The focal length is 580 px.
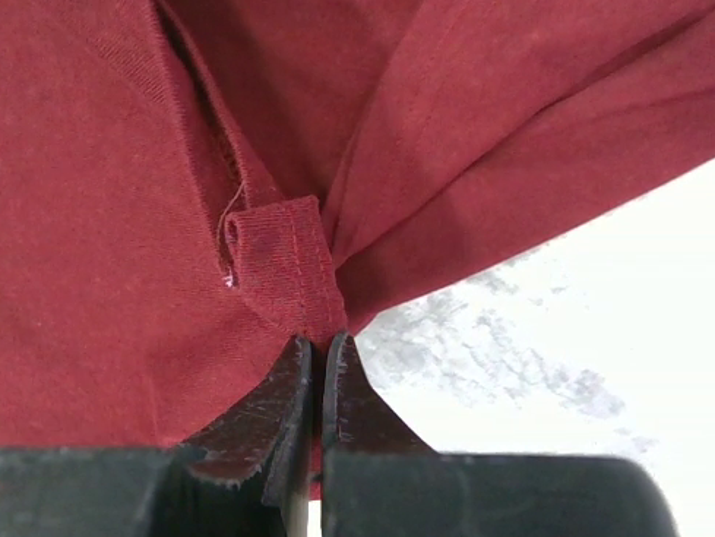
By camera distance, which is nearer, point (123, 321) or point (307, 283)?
point (307, 283)

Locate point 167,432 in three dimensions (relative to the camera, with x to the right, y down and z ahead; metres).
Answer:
(-0.076, 0.066, 0.228)

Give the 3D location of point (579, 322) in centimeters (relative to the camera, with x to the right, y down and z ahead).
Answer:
(8.8, 2.2, 23.0)

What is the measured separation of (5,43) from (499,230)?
0.600 ft

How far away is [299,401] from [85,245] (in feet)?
0.494

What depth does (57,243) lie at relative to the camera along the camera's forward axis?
0.214 m

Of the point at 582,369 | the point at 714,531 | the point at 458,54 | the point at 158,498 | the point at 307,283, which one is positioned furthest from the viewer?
the point at 714,531

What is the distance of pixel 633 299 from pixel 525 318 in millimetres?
42

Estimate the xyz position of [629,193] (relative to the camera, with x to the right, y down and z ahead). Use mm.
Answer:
(95, -26, 202)

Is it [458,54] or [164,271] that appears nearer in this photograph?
[458,54]

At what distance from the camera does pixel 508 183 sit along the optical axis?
0.200m

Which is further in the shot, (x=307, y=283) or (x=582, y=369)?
(x=582, y=369)

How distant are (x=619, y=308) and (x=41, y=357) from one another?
232mm

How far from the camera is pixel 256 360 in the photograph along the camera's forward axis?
206 millimetres

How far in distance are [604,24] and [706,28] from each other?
0.119 ft

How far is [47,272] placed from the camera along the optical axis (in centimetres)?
21.8

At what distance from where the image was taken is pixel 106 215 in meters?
0.209

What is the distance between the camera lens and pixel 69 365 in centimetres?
22.9

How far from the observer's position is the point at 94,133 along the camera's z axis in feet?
0.658

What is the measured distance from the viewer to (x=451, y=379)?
9.41 inches

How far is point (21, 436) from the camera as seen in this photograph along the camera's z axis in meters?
0.239

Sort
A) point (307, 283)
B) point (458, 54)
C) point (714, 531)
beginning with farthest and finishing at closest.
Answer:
1. point (714, 531)
2. point (458, 54)
3. point (307, 283)

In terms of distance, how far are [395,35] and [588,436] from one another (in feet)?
0.595
